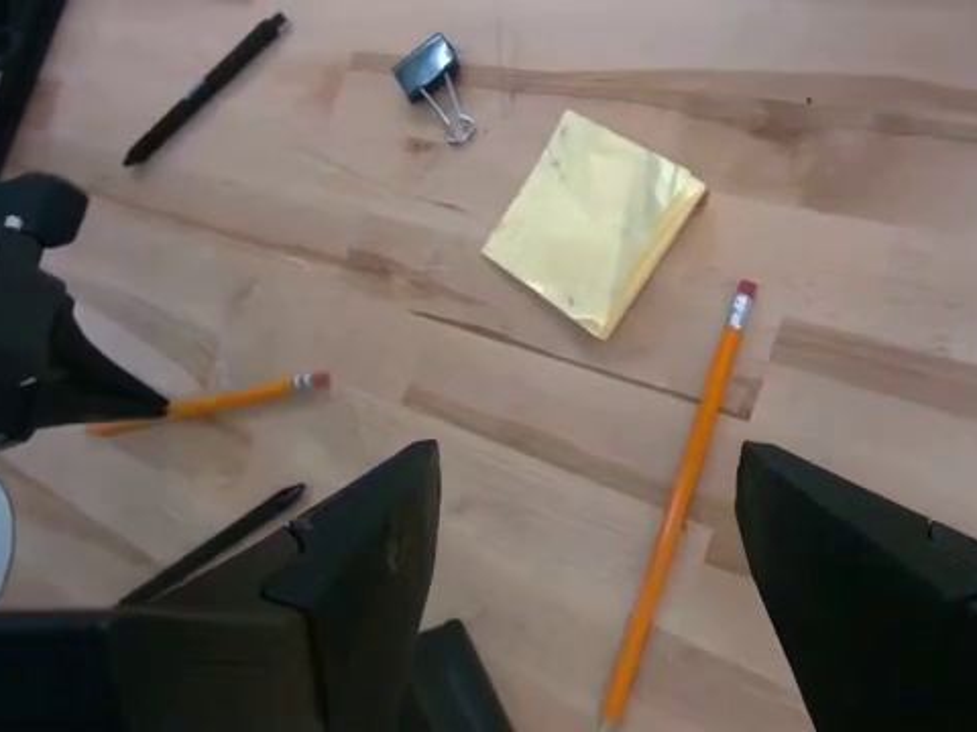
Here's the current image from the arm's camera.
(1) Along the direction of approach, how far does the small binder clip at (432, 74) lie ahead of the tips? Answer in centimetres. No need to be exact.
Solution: About 27 cm along the axis.
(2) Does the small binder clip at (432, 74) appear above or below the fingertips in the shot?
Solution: In the shot, the small binder clip at (432, 74) is above the fingertips.
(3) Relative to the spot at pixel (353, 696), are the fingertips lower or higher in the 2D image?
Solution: In the 2D image, the fingertips appear higher than the spot at pixel (353, 696).
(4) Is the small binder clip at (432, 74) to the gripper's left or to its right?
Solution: It's left for the small binder clip at (432, 74).
